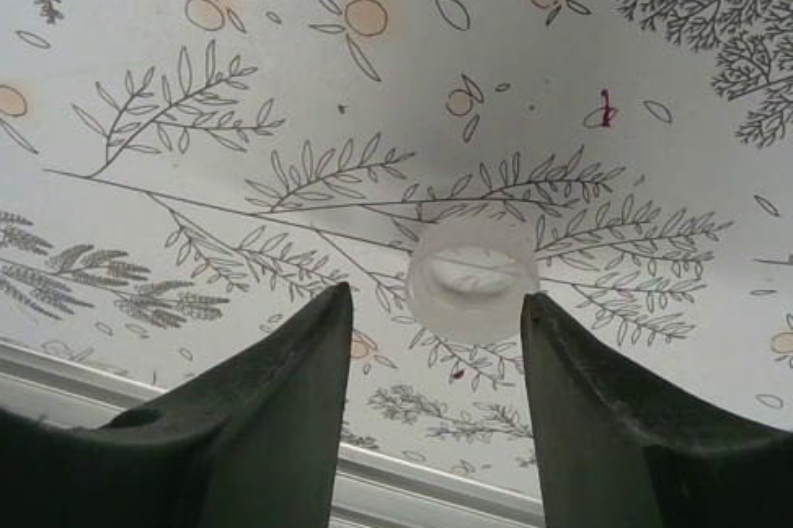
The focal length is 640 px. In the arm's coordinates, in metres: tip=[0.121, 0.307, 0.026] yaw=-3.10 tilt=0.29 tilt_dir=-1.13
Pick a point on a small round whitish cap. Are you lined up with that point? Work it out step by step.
Small round whitish cap: pixel (474, 282)
Where the gripper would land: (445, 259)
Error right in the image: about 0.008 m
Error up in the image: about -0.008 m
Image right, in the arm's axes = (cos(yaw), sin(yaw)) = (cos(-3.10), sin(-3.10)) = (-0.999, -0.042)
Image up, in the arm's axes = (-sin(yaw), cos(yaw)) = (0.042, -0.999)
Move = error right * image right + error up * image up = 0.008 * (-0.999, -0.042) + (-0.008) * (0.042, -0.999) = (-0.008, 0.008) m
Goal = tip + move = (0.121, 0.307) + (-0.008, 0.008) = (0.113, 0.315) m
Length of the move = sqrt((-0.008)^2 + 0.008^2) = 0.011 m
Lined up (within 0.02 m)? 0.011 < 0.02, so yes
